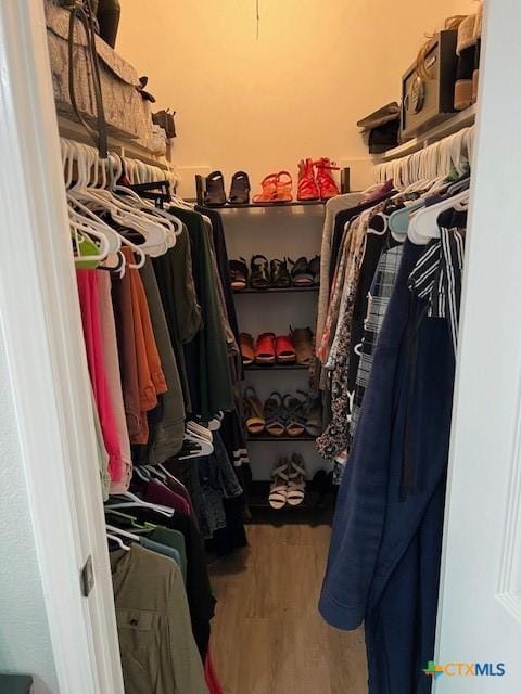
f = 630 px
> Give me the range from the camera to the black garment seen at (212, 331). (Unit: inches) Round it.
around 95 inches
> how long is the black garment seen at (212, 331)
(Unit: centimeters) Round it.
around 78 centimeters
